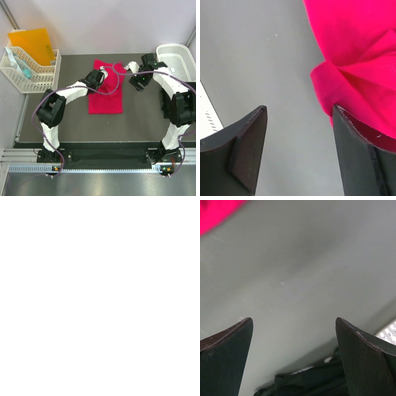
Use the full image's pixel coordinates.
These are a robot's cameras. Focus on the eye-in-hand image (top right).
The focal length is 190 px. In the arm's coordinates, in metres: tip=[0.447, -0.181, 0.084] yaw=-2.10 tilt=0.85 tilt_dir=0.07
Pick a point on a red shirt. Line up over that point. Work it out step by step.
Red shirt: pixel (372, 42)
Where the gripper would land: (329, 93)
Error right in the image ≈ 0.043 m
Error up in the image ≈ 0.052 m
Image right, in the arm's axes = (cos(yaw), sin(yaw)) = (cos(-2.10), sin(-2.10)) = (-0.505, -0.863)
Image up, in the arm's axes = (-sin(yaw), cos(yaw)) = (0.863, -0.505)
Move = error right × image right + error up × image up = 0.043 × (-0.505, -0.863) + 0.052 × (0.863, -0.505) = (0.023, -0.063) m
Goal = tip + move = (0.447, -0.181) + (0.023, -0.063) = (0.470, -0.244) m
Distance to move = √(0.023² + (-0.063)²) = 0.067 m
Lined up to begin with (within 0.02 m)? 0.067 ≥ 0.02, so no
